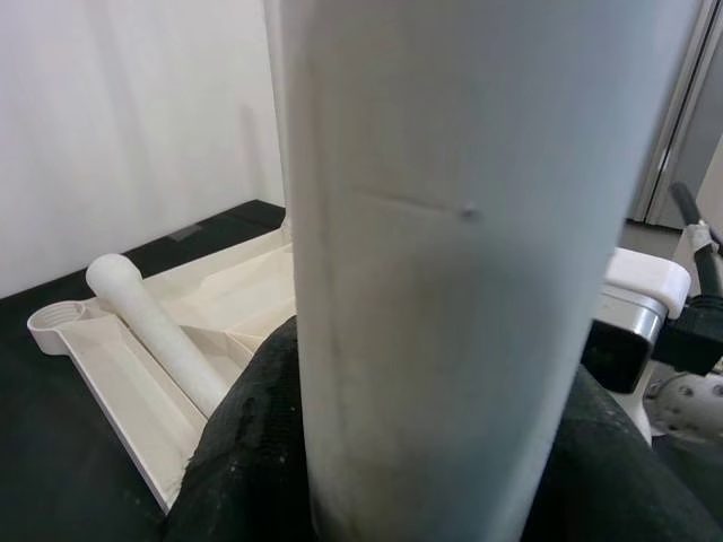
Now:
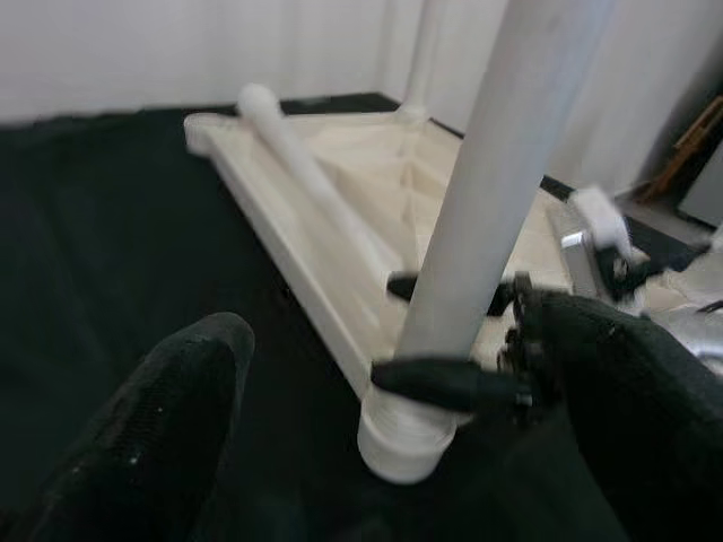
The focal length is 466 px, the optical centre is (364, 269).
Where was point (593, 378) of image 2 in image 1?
on the gripper
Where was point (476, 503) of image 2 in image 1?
out of view
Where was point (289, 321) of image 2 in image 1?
out of view
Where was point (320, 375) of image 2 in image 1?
out of view
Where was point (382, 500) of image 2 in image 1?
out of view
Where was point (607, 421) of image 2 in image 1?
on the gripper
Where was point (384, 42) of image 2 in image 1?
[248, 148]
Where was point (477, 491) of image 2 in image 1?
out of view
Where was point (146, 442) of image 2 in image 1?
on the gripper
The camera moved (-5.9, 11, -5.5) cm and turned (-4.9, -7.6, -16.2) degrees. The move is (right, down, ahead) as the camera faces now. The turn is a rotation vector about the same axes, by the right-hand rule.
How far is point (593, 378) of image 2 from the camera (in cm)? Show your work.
Same point in image 1: it moves with the camera, so can't triangulate
Depth by eye: about 7.8 cm
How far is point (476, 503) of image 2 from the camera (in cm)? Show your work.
Same point in image 1: out of view, so can't triangulate
Depth by eye: about 28.5 cm
